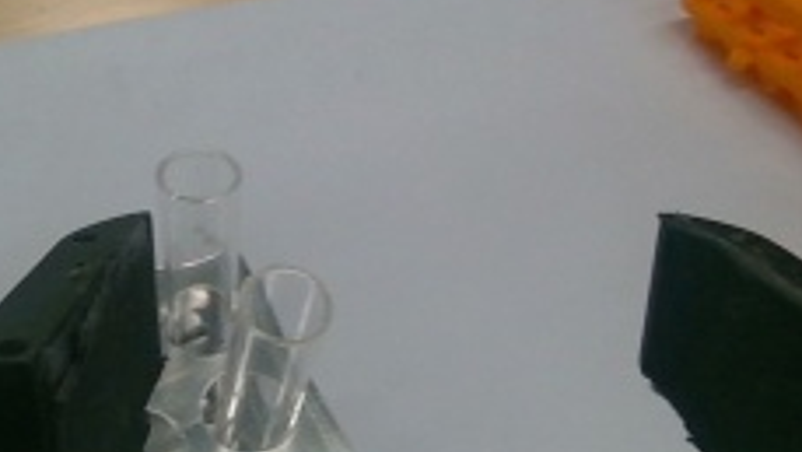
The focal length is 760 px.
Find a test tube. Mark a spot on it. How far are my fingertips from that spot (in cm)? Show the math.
Where the fingertips would meet: at (393, 266), depth ≈ 11.2 cm
Test tube: at (260, 383), depth ≈ 15.4 cm
Ahead = object depth - fingertip depth = 15.4 - 11.2 = 4.2 cm
Right of the fingertips ≈ -2.3 cm
Down from the fingertips ≈ 2.5 cm
Distance = √(ahead² + right² + down²) = √(4.2² + (-2.3)² + 2.5²) = 5.4 cm
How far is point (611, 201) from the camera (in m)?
0.316
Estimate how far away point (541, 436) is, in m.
0.239
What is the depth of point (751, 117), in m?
0.370
